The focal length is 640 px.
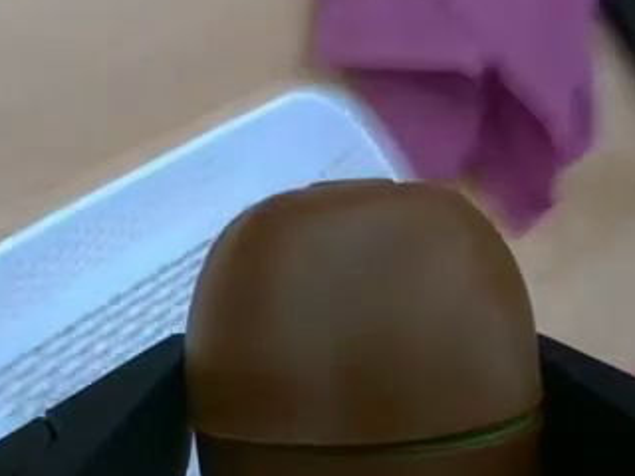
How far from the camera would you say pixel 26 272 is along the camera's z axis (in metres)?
0.271

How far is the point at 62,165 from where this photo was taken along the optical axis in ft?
0.971

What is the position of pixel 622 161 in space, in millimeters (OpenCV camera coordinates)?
(210, -53, 449)

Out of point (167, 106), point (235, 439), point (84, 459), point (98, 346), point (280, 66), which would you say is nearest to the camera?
point (84, 459)

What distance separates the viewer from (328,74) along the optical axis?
369 millimetres

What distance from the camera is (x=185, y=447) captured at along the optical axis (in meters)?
0.095

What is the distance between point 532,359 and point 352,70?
0.994 feet

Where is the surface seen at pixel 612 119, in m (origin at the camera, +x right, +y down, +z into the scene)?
(0.207, -0.083, 0.458)

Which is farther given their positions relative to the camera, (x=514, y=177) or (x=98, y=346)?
(x=514, y=177)

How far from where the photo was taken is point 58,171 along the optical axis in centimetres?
29.4

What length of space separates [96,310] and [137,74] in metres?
0.124

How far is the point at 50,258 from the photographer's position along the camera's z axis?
0.908 ft

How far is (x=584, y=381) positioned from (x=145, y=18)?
12.21 inches

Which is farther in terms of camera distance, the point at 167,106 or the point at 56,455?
the point at 167,106

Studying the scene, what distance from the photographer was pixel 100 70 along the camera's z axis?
0.317 m

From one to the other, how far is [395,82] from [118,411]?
326 mm

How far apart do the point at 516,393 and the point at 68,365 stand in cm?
22.6

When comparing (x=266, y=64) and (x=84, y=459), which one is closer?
(x=84, y=459)

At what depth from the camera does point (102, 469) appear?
67 millimetres

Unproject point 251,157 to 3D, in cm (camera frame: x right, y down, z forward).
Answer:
(-3.4, -4.1, 33.2)

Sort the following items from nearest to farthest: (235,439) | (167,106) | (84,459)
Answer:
(84,459)
(235,439)
(167,106)

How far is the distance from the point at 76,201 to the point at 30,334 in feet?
0.210

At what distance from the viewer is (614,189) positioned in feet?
1.428
